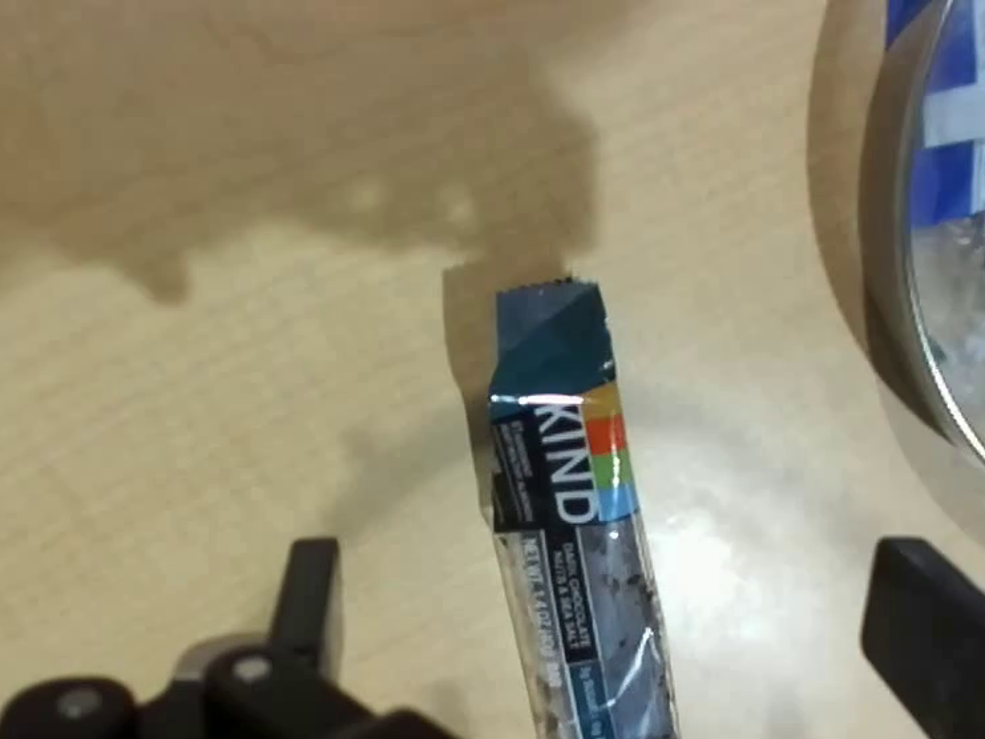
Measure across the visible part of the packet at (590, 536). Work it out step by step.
Actual size ≈ 4.0 cm
Endpoints: (497, 555), (642, 527)
Size in pixels = √((642 - 497)² + (555 - 527)²) = 148 px
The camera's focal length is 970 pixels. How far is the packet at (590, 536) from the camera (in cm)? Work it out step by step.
Distance from the camera = focal length · actual size / size in pixels = 970 · 4.0 / 148 = 26.2 cm
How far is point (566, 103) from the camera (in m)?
0.247
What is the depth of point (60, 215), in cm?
25.1
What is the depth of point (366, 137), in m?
0.248
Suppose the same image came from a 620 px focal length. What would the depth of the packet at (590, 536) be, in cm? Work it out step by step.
Distance from the camera = focal length · actual size / size in pixels = 620 · 4.0 / 148 = 16.8 cm
